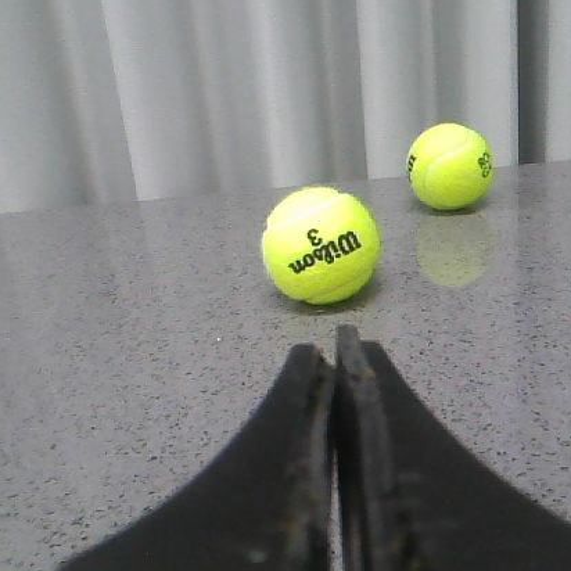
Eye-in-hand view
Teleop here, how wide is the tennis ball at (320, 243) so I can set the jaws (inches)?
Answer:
In reality, the tennis ball at (320, 243) is 2.6in wide.
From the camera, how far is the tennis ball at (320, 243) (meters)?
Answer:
The tennis ball at (320, 243) has a depth from the camera of 0.367m.
